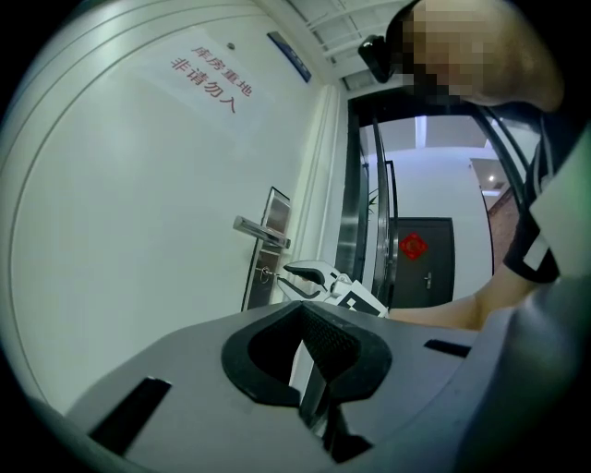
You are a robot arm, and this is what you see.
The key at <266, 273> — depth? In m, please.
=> 0.310 metres
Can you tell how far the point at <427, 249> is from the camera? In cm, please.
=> 239.9 centimetres
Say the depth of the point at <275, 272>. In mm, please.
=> 330 millimetres
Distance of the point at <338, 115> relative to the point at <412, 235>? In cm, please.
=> 324.6 centimetres
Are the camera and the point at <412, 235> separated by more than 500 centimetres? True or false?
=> False
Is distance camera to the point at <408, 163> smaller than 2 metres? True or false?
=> False
